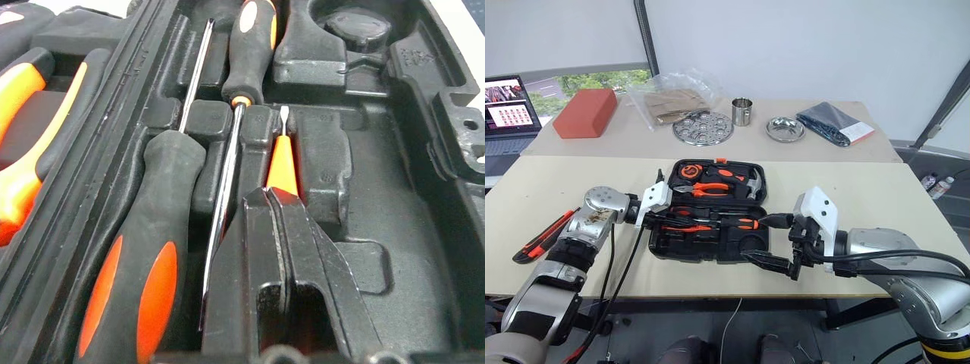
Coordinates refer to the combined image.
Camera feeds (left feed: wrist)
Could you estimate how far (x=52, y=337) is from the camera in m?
0.08

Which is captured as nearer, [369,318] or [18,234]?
[369,318]

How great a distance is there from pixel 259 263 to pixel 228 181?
4.1 centimetres

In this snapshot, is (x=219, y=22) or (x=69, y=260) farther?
(x=219, y=22)

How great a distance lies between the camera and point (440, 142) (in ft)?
0.37

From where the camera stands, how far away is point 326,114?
0.12 metres

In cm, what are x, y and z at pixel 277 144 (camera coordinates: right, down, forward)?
(1.3, -1.4, 11.6)

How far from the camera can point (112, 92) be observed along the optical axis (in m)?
0.12

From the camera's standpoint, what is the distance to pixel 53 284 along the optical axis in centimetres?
7.9

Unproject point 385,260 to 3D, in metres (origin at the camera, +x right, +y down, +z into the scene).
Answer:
(0.049, 0.027, 0.104)

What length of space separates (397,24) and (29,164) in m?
0.19

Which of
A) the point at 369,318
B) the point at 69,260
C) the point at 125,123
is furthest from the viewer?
the point at 125,123

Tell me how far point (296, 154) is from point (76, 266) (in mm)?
80

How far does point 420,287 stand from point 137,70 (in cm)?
13.5

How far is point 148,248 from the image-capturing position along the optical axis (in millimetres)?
84

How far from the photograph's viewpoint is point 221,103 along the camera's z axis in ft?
0.40

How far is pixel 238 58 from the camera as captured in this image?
139 millimetres
